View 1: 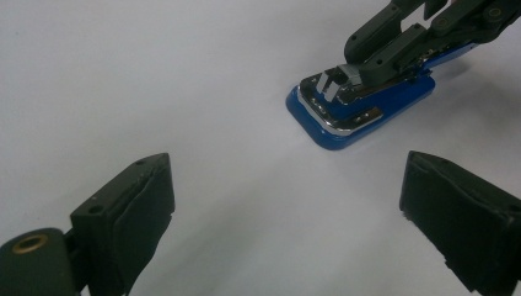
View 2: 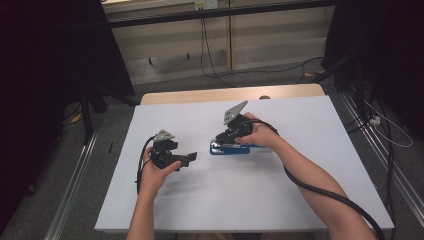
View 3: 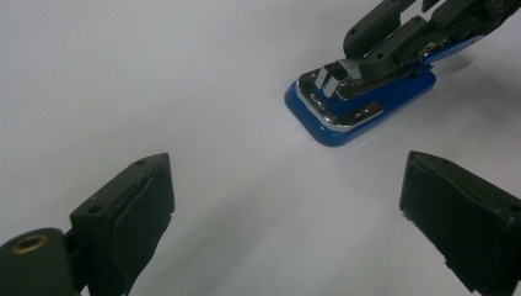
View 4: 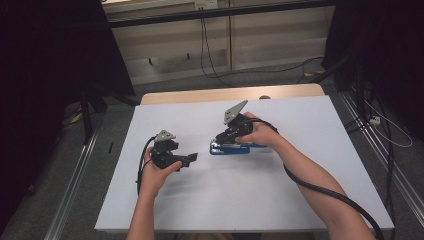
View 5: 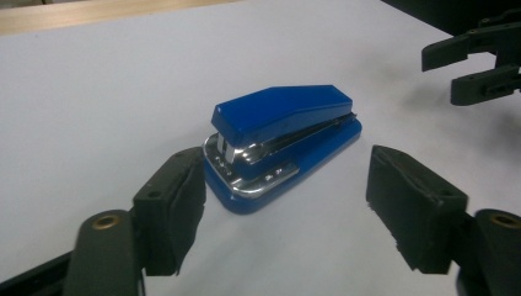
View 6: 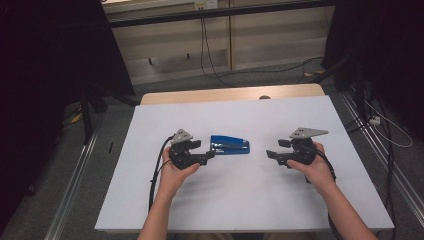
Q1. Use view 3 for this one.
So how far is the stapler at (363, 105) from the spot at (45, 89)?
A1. 8.3 in

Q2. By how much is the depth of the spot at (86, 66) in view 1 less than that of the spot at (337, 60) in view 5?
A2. 4.7 in

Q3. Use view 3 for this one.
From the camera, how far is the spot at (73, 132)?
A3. 6.2 in

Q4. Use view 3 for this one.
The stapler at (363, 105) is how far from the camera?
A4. 7.3 in

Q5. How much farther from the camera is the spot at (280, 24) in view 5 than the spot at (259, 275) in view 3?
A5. 8.5 in

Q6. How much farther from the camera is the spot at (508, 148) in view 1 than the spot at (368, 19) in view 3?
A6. 2.0 in

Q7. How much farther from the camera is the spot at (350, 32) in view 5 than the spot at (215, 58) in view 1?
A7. 5.8 in

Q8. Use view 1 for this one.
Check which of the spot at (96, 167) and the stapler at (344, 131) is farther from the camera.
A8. The stapler at (344, 131)

